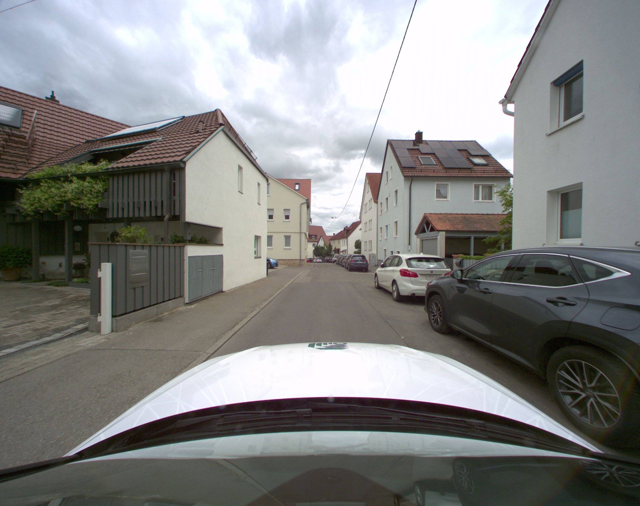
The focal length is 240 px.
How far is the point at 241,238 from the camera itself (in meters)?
10.1

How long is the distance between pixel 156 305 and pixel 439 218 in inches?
566

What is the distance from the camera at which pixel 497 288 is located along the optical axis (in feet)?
10.3

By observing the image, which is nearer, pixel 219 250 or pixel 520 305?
pixel 520 305

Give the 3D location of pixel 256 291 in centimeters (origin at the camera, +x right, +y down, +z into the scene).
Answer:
(-257, 150, 910)

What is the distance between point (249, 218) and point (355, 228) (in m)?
47.7

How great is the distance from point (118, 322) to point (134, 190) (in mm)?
4193

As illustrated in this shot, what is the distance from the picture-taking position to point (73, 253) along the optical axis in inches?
410

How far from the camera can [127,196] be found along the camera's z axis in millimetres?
7010

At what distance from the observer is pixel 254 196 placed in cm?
1186

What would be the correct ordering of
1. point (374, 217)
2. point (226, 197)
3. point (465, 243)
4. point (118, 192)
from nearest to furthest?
point (118, 192) → point (226, 197) → point (465, 243) → point (374, 217)

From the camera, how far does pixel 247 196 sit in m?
10.9

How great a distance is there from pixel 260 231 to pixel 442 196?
1492 centimetres

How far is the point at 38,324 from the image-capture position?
4.63m

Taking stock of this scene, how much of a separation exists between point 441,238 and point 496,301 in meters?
11.2

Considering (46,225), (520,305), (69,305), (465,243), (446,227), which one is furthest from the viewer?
(465,243)

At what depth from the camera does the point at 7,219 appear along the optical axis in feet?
30.0

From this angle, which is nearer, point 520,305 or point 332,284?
point 520,305

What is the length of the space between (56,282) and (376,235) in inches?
1016

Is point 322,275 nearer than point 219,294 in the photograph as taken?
No

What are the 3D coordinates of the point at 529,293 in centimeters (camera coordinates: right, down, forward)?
(233, 46, 272)

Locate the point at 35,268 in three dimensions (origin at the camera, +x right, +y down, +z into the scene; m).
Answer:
(-10.97, 0.63, 9.09)

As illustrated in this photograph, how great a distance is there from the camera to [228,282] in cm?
888
